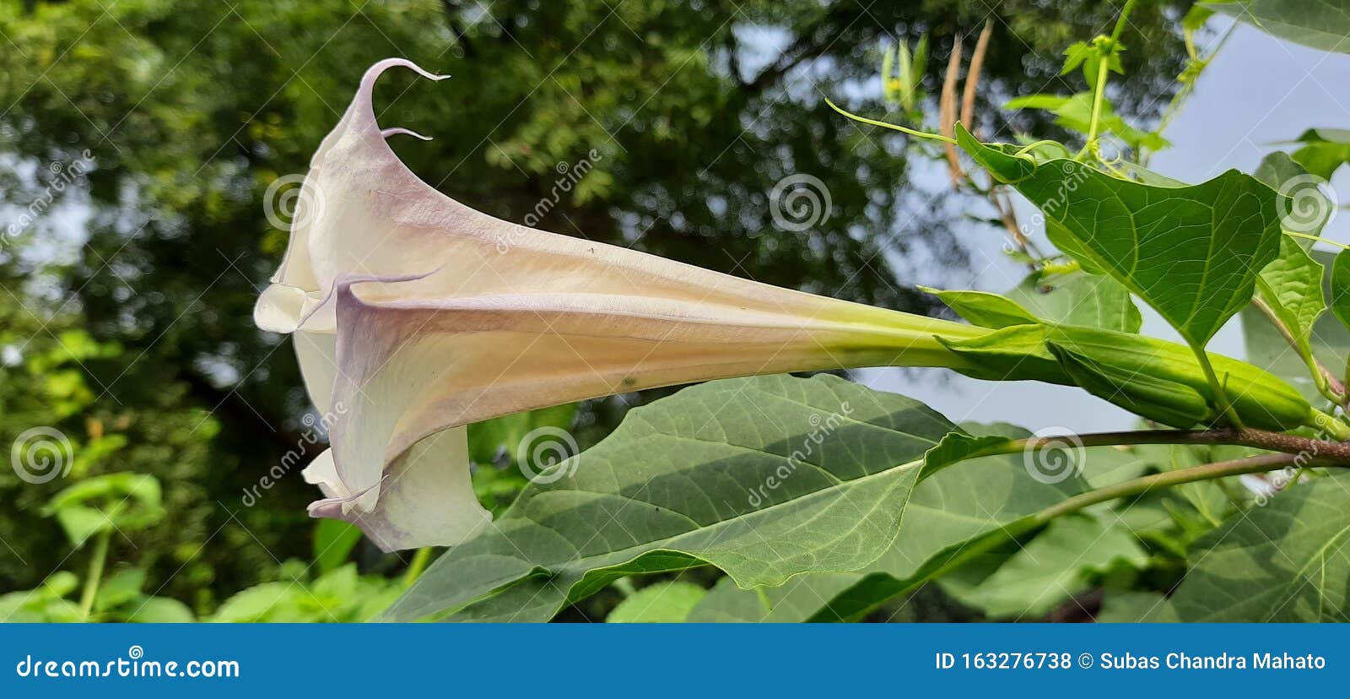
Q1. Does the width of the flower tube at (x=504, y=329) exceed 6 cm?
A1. yes

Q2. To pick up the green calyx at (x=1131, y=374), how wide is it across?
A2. 1.3 cm

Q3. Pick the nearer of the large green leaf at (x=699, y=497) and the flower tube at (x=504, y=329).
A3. the flower tube

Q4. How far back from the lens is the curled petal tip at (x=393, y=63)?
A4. 18.2 cm

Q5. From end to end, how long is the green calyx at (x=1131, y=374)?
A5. 6.6 cm

